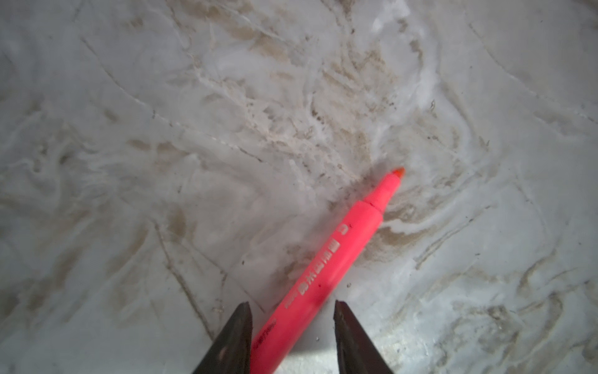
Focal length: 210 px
Tell me how far into the scene the neon pink pen at (339,256) sits, measured from the camera. In mm, please.

94

Is the camera more than 200 millimetres away from pixel (468,27)?

no

What's the z-distance of pixel (379,130) from the camera? In mm, please.

112

What is the distance between the camera and pixel (501,284)? In mm, please.

115

What's the distance from my viewpoint to pixel (404,235)? In mm, please.

110

